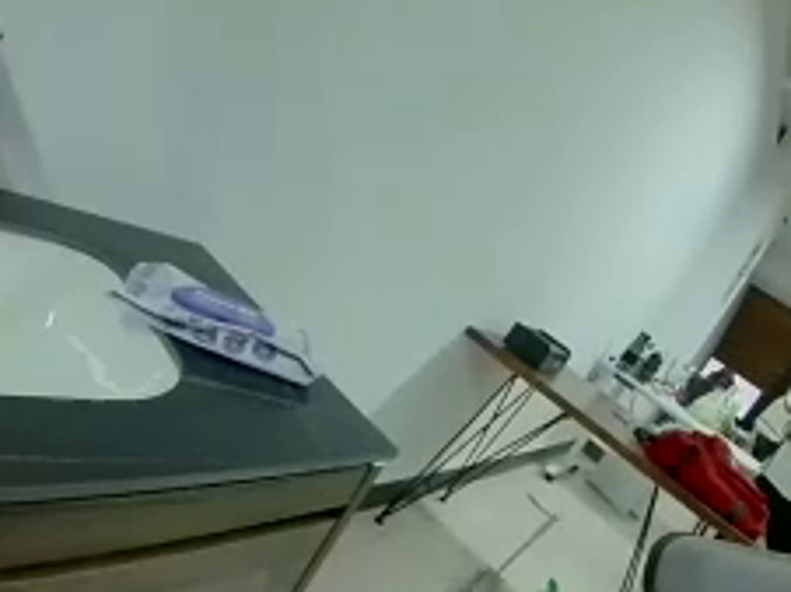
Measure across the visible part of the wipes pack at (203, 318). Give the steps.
Physical span ≈ 21.7 cm
Endpoints: (124, 278), (315, 374)
Span in pixels = √((315 - 124)² + (374 - 278)²) = 214 px
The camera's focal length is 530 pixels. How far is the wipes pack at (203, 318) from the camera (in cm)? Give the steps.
Depth = focal length · physical span / span in pixels = 530 · 21.7 / 214 = 53.7 cm
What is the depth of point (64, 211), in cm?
56.3
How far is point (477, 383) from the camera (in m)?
1.810
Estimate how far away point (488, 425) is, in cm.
207.4
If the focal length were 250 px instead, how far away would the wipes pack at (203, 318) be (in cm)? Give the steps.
Depth = focal length · physical span / span in pixels = 250 · 21.7 / 214 = 25.4 cm
